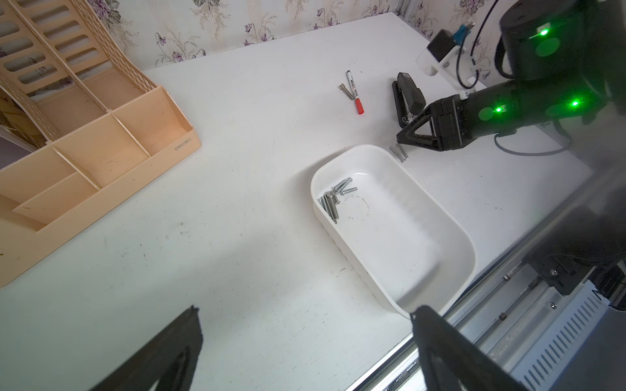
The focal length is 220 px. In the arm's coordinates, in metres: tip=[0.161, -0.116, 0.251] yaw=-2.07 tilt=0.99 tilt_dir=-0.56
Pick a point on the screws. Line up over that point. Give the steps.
Screws: pixel (331, 194)
Spot straight below the gripper: (292, 322)
Gap right in the picture ≈ 0.063 m
Gap up in the picture ≈ 0.192 m
Picture right, in the arm's axes = (cos(yaw), sin(yaw)) = (cos(-2.07), sin(-2.07)) = (-0.479, -0.878)
Picture up, in the arm's axes = (-sin(yaw), cos(yaw)) = (0.878, -0.479)
Move = gap right * picture right + gap up * picture up = 0.063 * (-0.479, -0.878) + 0.192 * (0.878, -0.479) = (0.138, -0.147) m
Target = tip + move = (0.161, -0.116) + (0.138, -0.147) = (0.299, -0.263) m
Length of the move = sqrt(0.138^2 + (-0.147)^2) = 0.202 m
Already lined up (within 0.02 m)? 0.202 >= 0.02, so no
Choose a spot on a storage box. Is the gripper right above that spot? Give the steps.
Storage box: pixel (406, 243)
Spot straight below the gripper: (292, 322)
Gap right in the picture ≈ 0.188 m
Gap up in the picture ≈ 0.109 m
Picture right, in the arm's axes = (cos(yaw), sin(yaw)) = (cos(-2.07), sin(-2.07)) = (-0.479, -0.878)
Picture up, in the arm's axes = (-sin(yaw), cos(yaw)) = (0.878, -0.479)
Move = gap right * picture right + gap up * picture up = 0.188 * (-0.479, -0.878) + 0.109 * (0.878, -0.479) = (0.006, -0.217) m
Target = tip + move = (0.161, -0.116) + (0.006, -0.217) = (0.167, -0.333) m
Length of the move = sqrt(0.006^2 + (-0.217)^2) = 0.217 m
Lined up (within 0.02 m)? 0.217 >= 0.02, so no
